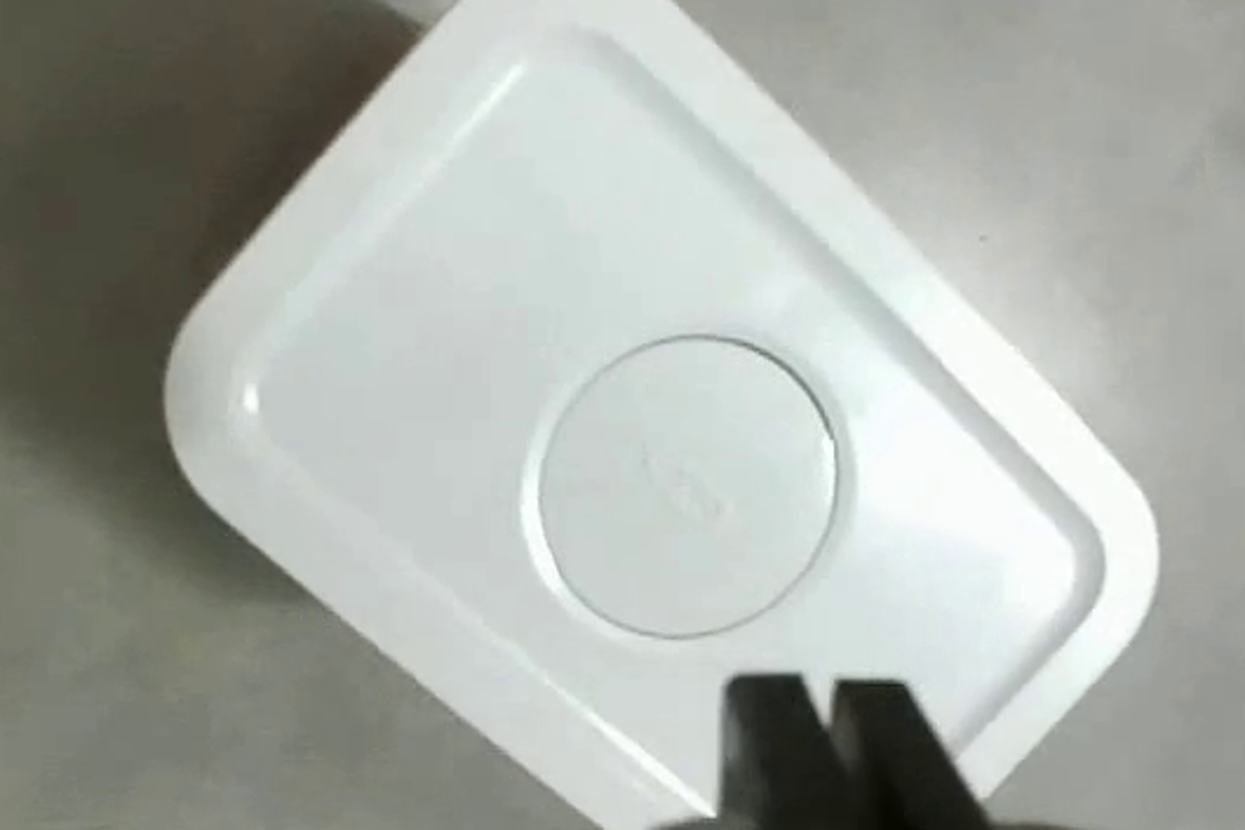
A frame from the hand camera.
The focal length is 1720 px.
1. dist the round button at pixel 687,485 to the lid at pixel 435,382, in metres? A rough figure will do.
0.04 m
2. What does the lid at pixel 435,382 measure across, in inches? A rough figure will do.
4 in
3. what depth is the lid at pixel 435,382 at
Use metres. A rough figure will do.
0.27 m
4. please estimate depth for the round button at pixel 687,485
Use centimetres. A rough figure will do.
28 cm
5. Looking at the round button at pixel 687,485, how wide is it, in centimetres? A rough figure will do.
5 cm
